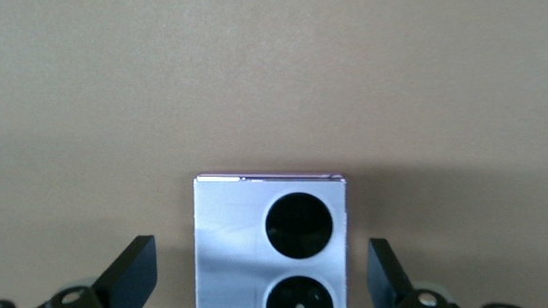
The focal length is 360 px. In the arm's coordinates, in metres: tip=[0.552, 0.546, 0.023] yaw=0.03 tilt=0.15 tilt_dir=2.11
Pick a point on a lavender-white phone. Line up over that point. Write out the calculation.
Lavender-white phone: pixel (233, 254)
Going straight down, the gripper lands at: (267, 240)
Gap right in the picture: about -0.017 m
Gap up in the picture: about -0.007 m
Picture right, in the arm's axes = (cos(yaw), sin(yaw)) = (cos(0.03), sin(0.03)) = (1.000, 0.030)
Picture up, in the arm's axes = (-sin(yaw), cos(yaw)) = (-0.030, 1.000)
Move = gap right * picture right + gap up * picture up = -0.017 * (1.000, 0.030) + (-0.007) * (-0.030, 1.000) = (-0.017, -0.008) m
Goal = tip + move = (0.552, 0.546) + (-0.017, -0.008) = (0.535, 0.538) m
Distance to move = sqrt((-0.017)^2 + (-0.008)^2) = 0.019 m
Lined up before the move (within 0.02 m)? 0.019 < 0.02, so yes
